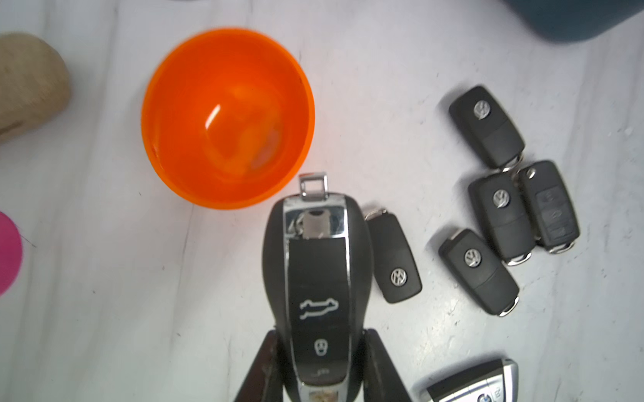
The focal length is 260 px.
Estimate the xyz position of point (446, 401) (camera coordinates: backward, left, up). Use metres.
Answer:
(-0.200, -0.094, -0.141)

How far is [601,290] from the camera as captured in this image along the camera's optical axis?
21.7cm

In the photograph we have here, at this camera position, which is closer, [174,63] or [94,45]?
[174,63]

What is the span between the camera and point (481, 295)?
7.88 inches

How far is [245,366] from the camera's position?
0.21 meters

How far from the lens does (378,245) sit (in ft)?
0.66

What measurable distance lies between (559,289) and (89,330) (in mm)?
388

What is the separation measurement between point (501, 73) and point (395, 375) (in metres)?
0.25

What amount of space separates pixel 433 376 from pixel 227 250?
192 mm

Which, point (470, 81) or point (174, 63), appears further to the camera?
point (470, 81)

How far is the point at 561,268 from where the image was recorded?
0.22 meters

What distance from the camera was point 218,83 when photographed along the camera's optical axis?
195 mm

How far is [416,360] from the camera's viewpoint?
21.4 cm

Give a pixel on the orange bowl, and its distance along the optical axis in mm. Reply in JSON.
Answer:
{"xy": [227, 119], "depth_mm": 205}

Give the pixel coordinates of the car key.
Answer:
[318,273]

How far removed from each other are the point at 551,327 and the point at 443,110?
19.0cm

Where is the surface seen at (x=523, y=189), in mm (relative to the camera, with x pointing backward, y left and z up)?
(-204, -158, 9)

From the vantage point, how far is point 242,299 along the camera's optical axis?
21.4 centimetres
